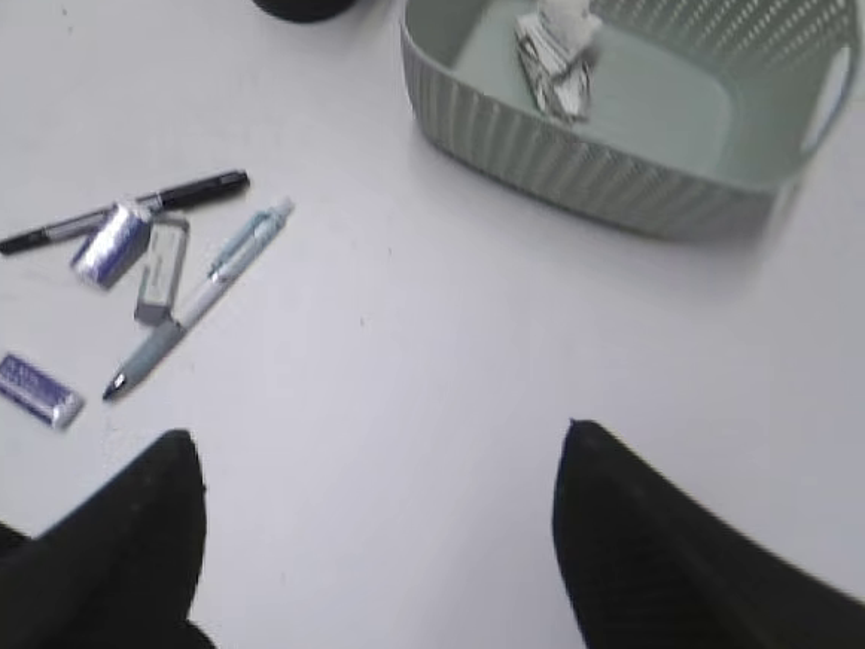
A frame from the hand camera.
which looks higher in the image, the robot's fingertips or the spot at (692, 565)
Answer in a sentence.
The robot's fingertips are higher in the image.

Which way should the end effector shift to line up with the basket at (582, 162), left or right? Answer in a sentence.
Relative to the end effector, the basket at (582, 162) falls on the right.

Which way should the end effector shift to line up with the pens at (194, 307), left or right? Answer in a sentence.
Relative to the end effector, the pens at (194, 307) falls on the left.

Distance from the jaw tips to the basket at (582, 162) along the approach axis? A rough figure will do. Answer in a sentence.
Along where the gripper points, the separation between its tips and the basket at (582, 162) is 24 centimetres.

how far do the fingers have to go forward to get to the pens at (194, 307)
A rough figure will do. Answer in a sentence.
Along where the gripper points, the separation between its tips and the pens at (194, 307) is 26 centimetres.

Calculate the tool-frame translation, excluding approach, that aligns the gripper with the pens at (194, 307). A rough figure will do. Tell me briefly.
Move 10 centimetres left and 8 centimetres down.

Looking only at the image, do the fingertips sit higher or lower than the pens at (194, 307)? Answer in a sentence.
In the image, the fingertips appear lower than the pens at (194, 307).

